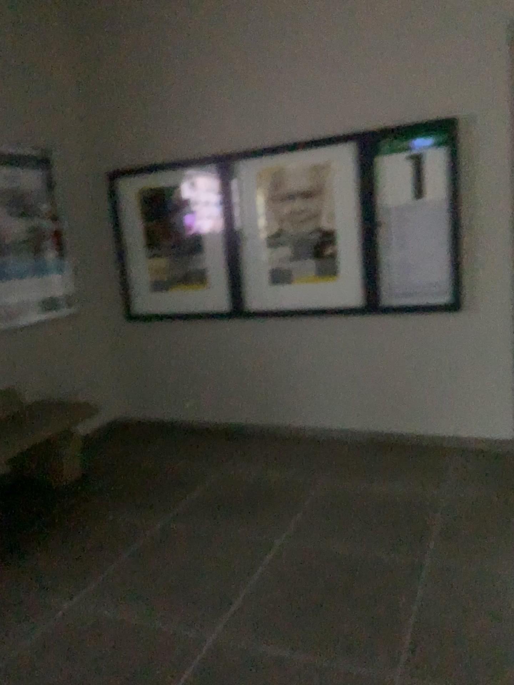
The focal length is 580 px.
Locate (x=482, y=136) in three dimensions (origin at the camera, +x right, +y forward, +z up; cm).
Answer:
(129, 331, 114)

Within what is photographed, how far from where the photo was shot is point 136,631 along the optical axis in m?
2.19

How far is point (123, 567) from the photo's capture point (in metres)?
2.64

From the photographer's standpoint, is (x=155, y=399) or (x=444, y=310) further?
(x=155, y=399)

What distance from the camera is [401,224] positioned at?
3578 millimetres

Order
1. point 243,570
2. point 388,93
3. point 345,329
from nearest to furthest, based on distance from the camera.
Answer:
point 243,570 < point 388,93 < point 345,329

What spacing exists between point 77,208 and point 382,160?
2272 mm

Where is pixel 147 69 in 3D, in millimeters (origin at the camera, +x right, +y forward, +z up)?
(-767, 4086, 1877)

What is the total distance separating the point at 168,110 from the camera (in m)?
4.05

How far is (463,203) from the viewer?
3.42 metres

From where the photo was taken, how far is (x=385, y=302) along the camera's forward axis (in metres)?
3.73

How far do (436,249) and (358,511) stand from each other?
164 cm

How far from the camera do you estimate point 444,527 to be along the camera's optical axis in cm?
275

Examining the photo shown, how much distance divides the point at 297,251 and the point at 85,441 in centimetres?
210

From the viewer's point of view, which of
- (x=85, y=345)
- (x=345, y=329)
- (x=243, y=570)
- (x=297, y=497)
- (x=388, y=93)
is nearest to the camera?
(x=243, y=570)

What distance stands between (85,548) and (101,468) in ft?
3.30

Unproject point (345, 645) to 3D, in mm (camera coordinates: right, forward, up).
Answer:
(315, 2035, -1091)

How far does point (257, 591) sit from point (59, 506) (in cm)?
149

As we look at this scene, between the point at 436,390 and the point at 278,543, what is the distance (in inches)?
61.2

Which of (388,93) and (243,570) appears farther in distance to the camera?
(388,93)

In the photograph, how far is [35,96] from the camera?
4.02m

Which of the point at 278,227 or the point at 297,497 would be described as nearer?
the point at 297,497

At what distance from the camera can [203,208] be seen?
407 centimetres
